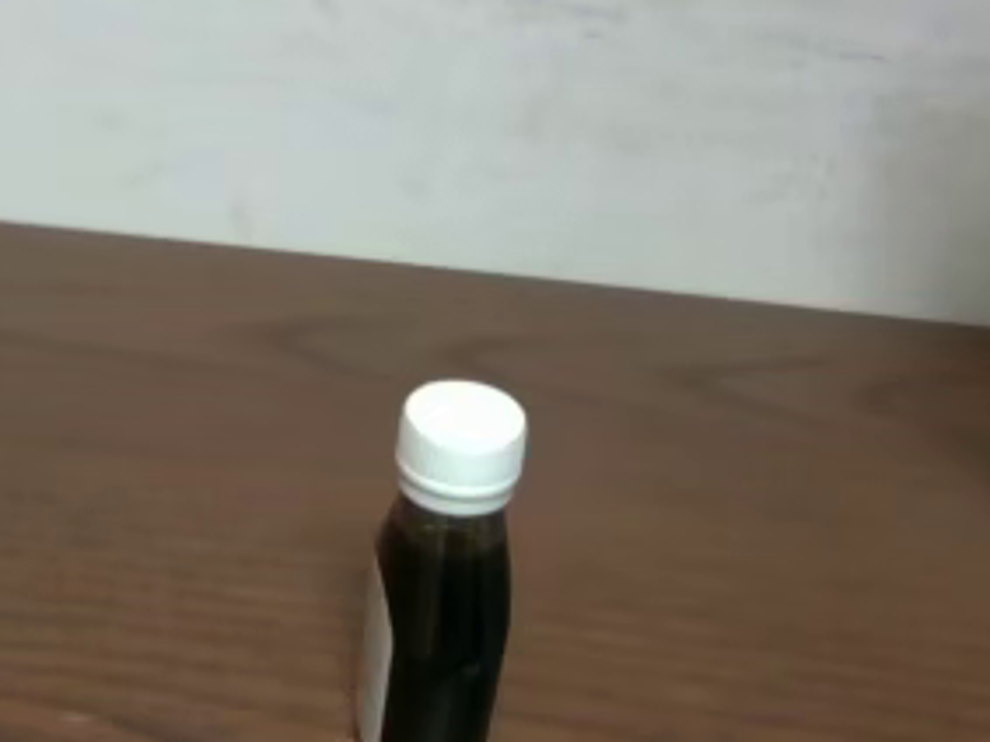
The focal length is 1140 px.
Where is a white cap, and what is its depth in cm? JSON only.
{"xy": [460, 442], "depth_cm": 26.0}
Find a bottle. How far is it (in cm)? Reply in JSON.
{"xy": [439, 607], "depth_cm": 27.7}
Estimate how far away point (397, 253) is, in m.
0.62
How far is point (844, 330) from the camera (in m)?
0.62
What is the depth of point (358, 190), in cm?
59.7
